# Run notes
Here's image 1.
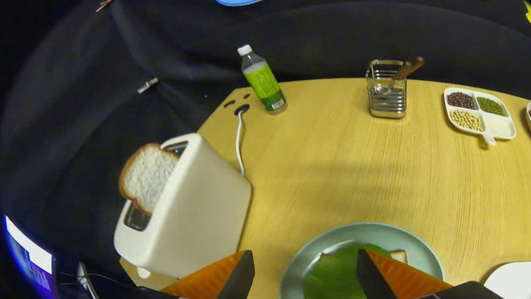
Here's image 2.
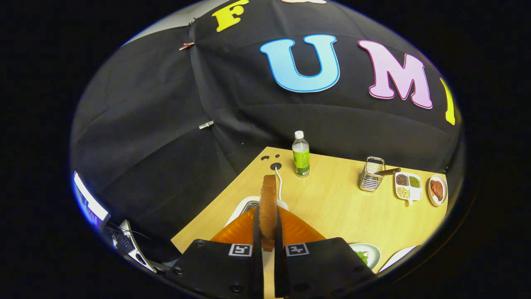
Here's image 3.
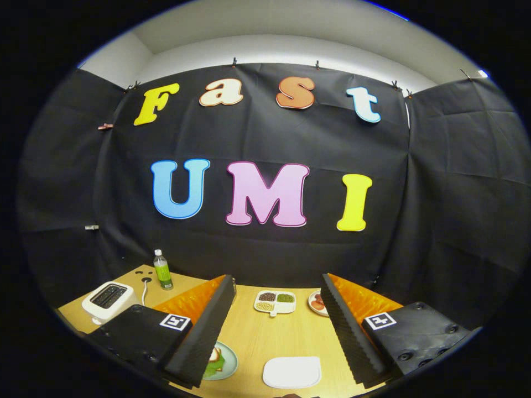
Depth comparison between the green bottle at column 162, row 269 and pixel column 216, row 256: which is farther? pixel column 216, row 256
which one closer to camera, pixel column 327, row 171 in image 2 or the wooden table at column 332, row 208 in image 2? wooden table at column 332, row 208 in image 2
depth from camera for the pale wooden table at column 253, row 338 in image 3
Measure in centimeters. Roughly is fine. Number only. 41
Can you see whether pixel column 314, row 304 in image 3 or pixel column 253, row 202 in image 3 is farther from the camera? pixel column 253, row 202 in image 3
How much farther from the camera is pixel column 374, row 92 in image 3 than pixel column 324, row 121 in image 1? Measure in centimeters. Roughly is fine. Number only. 31
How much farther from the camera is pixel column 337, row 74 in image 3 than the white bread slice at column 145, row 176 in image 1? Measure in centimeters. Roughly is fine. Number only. 54
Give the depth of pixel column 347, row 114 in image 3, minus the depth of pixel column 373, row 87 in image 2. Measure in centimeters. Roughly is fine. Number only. 45
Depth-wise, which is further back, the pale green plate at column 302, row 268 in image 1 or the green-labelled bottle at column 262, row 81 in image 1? green-labelled bottle
